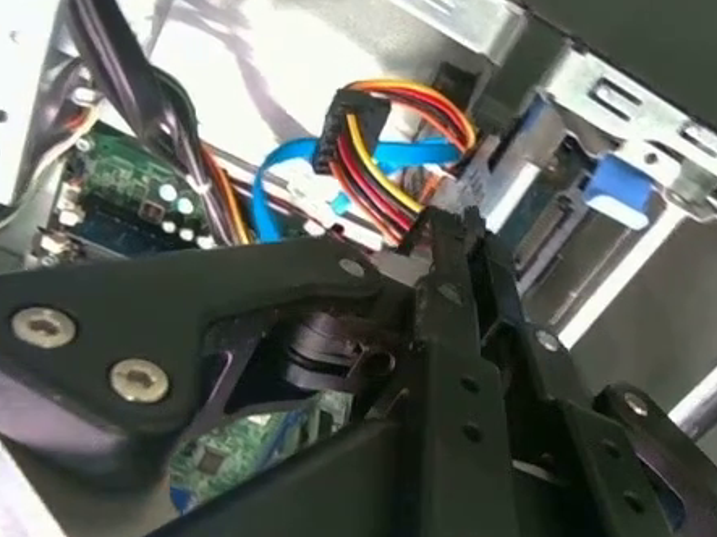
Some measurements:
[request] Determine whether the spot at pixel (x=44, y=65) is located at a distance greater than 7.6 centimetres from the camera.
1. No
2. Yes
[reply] 2
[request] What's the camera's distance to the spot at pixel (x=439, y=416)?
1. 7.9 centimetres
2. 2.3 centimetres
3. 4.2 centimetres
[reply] 1
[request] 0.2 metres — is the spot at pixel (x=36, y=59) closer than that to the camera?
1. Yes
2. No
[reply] 1
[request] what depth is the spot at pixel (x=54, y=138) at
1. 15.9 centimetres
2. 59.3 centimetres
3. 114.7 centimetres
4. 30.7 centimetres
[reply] 4
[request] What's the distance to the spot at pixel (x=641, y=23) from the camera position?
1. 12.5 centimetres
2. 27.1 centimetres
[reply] 1
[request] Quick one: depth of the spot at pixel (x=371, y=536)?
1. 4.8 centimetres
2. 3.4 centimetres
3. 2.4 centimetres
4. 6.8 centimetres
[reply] 4
